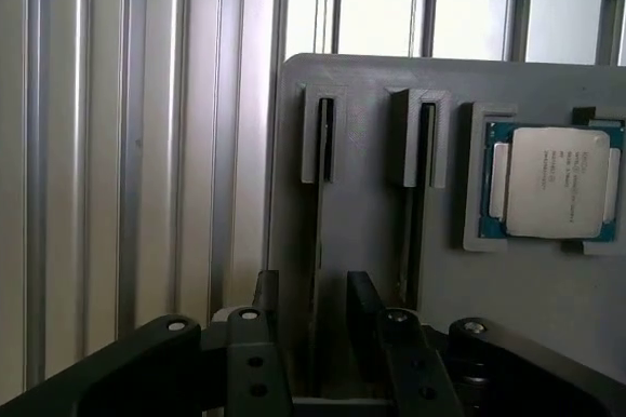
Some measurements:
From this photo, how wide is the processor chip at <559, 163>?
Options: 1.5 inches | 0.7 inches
1.5 inches
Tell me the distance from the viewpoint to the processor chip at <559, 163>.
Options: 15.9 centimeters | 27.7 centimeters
15.9 centimeters
